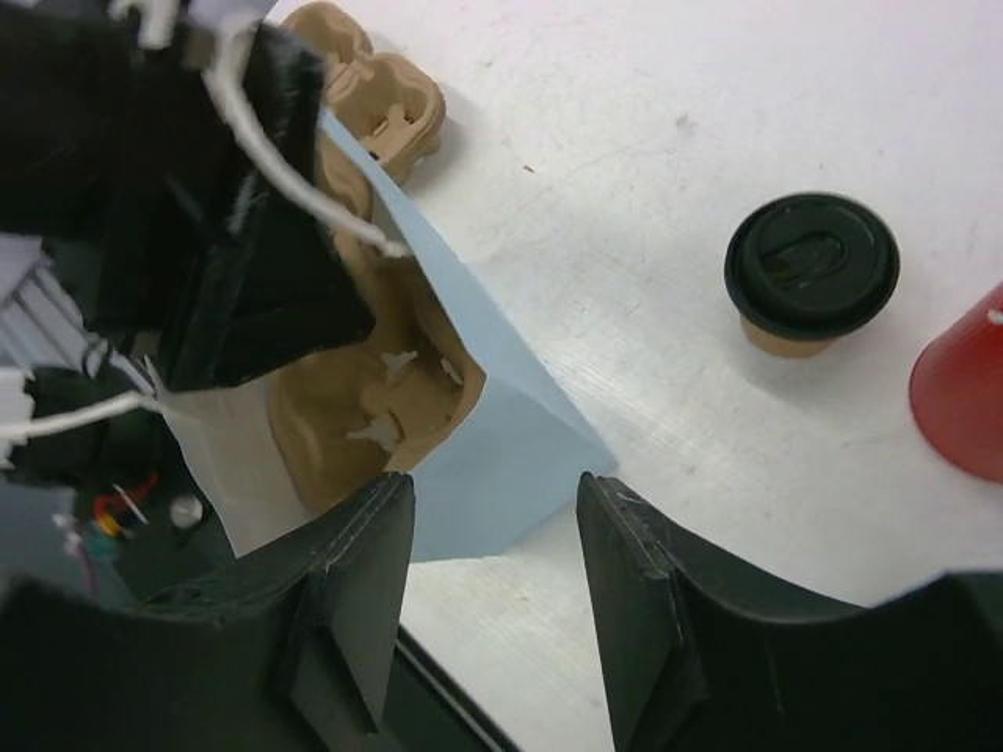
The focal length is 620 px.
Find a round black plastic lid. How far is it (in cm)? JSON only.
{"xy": [812, 259], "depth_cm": 33.2}
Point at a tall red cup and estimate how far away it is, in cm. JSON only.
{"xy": [956, 384], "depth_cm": 32.4}
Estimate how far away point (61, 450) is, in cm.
44.9
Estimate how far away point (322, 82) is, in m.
0.146
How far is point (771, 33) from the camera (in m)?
0.488
